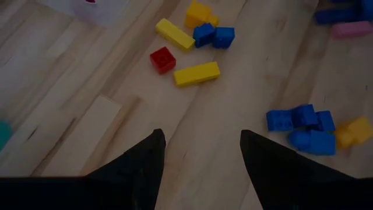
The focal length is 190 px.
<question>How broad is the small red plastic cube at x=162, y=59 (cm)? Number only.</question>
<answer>3.4</answer>
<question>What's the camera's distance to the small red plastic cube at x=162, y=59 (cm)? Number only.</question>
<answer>30.6</answer>
